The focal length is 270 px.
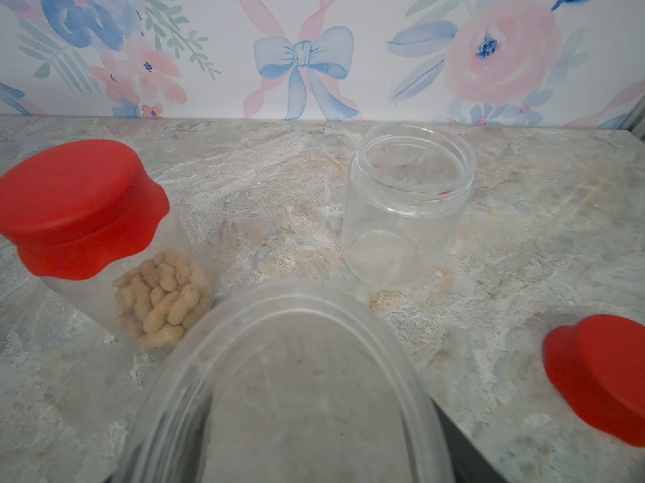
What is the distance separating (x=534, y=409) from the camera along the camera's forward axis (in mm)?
186

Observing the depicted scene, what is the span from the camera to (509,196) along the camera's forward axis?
32.1cm

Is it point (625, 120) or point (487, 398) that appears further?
point (625, 120)

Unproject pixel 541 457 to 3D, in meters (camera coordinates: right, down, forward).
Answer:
(0.132, 0.122, 0.170)

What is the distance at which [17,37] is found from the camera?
38.6cm

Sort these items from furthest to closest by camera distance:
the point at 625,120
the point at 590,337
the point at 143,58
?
the point at 625,120, the point at 143,58, the point at 590,337

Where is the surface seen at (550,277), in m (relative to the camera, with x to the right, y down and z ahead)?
(0.205, 0.030, 0.252)

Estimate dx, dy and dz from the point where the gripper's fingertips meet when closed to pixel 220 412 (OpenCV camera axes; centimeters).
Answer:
(-6.5, 5.5, 8.2)

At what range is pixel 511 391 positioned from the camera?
0.631 feet

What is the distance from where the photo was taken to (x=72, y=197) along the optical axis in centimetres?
11.8

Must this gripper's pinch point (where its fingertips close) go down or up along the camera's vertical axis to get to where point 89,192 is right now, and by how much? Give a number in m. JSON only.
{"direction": "up", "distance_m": 0.072}

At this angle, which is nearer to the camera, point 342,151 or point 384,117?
point 342,151

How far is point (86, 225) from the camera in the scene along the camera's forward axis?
0.381 feet

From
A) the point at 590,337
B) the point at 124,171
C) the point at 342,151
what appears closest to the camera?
the point at 124,171

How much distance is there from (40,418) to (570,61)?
0.670 meters

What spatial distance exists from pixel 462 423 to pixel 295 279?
0.507 feet

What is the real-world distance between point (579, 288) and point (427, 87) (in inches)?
12.46

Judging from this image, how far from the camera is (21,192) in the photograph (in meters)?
0.119

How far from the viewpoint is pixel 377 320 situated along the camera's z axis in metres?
0.222

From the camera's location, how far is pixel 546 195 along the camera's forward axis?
32.2cm

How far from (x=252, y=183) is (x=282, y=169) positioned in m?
0.045

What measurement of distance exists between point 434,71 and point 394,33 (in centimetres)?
8.0

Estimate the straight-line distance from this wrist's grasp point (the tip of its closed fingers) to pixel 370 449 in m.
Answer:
0.050

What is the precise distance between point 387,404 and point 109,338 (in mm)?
214

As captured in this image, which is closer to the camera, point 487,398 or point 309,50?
point 487,398

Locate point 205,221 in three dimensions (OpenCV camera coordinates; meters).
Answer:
(-0.127, -0.020, 0.290)

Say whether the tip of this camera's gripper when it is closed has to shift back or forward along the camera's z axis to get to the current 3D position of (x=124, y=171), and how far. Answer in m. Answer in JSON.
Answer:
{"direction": "forward", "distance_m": 0.037}
